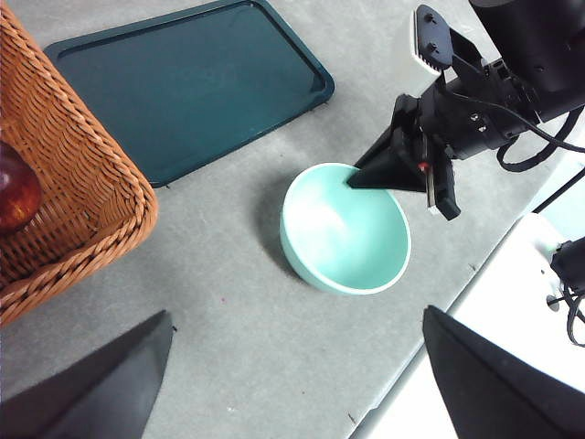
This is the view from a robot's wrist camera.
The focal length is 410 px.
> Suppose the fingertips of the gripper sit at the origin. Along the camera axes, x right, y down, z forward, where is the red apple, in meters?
(-0.172, -0.053, 0.132)
